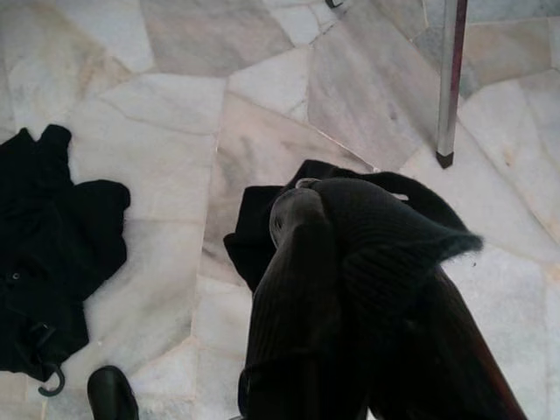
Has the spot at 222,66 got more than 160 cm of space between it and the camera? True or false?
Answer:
false
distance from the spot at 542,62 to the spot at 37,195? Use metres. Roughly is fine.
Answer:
1.06 m
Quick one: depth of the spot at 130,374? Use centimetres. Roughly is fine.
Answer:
63 cm
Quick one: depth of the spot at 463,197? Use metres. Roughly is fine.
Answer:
0.69 m
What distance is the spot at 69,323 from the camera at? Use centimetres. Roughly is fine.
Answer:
63 cm
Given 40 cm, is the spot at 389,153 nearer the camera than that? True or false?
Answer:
false
